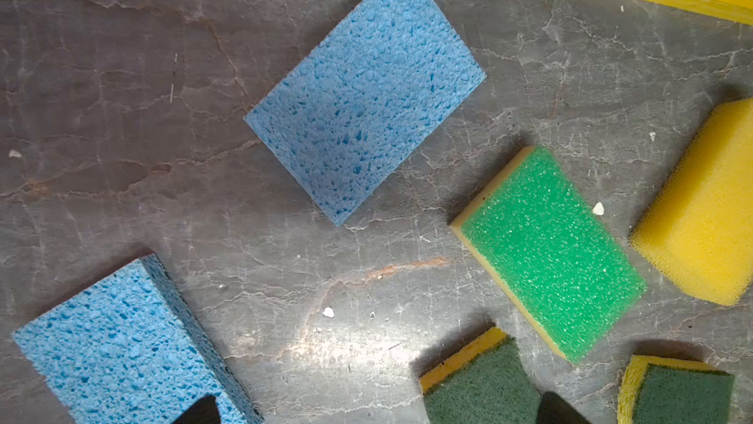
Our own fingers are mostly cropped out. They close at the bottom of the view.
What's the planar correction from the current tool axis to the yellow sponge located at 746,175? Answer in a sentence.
To line the gripper up with the yellow sponge located at 746,175 in its own frame, it should move 230 mm right and 25 mm up.
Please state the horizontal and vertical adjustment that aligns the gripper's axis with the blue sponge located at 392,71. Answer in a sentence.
In the gripper's own frame, pointing the fingers straight at the blue sponge located at 392,71 calls for a shift of 8 mm right and 79 mm up.
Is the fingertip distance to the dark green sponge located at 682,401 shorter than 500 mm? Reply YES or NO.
YES
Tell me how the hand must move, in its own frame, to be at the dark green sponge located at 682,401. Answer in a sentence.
Go 202 mm right, 104 mm down and 80 mm forward.
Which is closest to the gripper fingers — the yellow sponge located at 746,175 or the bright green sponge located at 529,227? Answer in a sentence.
The closer one is the bright green sponge.
